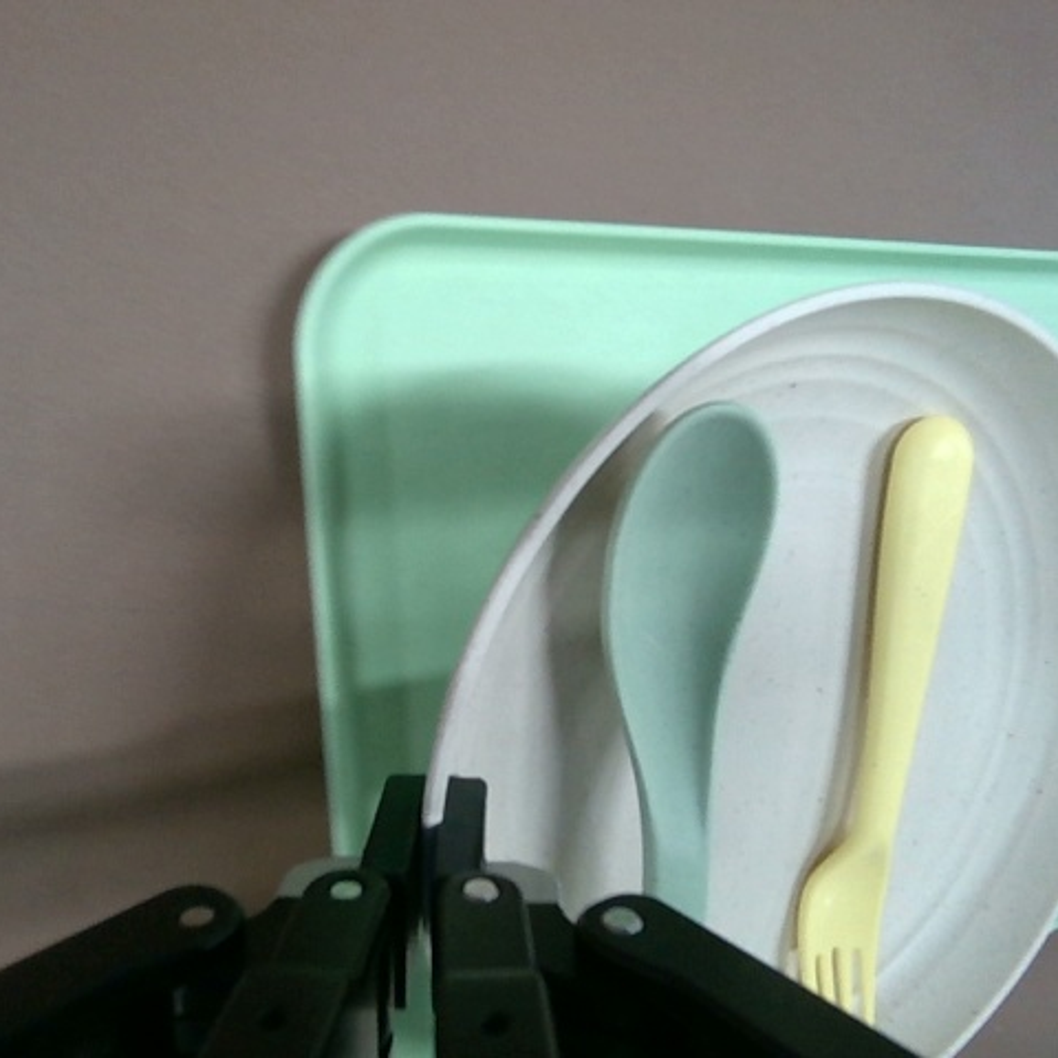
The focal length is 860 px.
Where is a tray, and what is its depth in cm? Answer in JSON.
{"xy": [468, 347], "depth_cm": 22.8}
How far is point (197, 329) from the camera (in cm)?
20.0
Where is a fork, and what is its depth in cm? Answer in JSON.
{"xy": [933, 452], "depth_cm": 17.9}
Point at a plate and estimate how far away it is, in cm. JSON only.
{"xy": [1026, 721], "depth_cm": 21.1}
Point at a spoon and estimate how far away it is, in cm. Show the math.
Position in the image: (697, 505)
Edge pixels: (641, 814), (713, 403)
Apparent size = sqrt((713 - 641)**2 + (814 - 403)**2) = 417 px
Actual size ~ 7.6 cm
Depth = focal length * actual size / apparent size = 860 * 7.6 / 417 = 15.7 cm
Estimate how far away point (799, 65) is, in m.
0.267
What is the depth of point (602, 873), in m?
0.175
